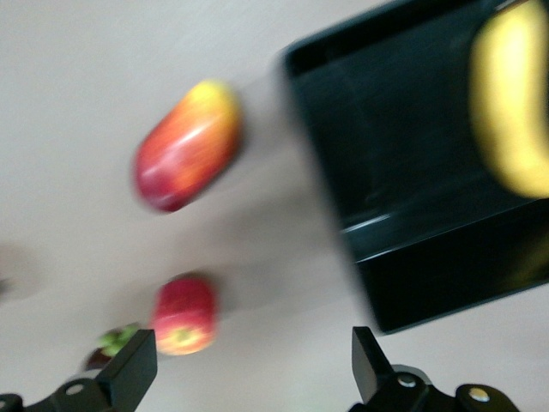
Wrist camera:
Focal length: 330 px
The glossy black plastic box at 402,197 is how far from the camera in cm?
Answer:
roughly 33.8cm
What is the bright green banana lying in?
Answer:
The banana is yellow; it's in a black tray.
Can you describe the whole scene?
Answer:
A pale surface holds a red and yellow mango, a red apple and a small dark item with a green top. A black tray on the right has a yellow banana in it. Two dark gripper fingers reach in from the bottom edge.
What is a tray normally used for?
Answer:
It is used for holding or carrying items together.
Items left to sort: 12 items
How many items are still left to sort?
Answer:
12 items
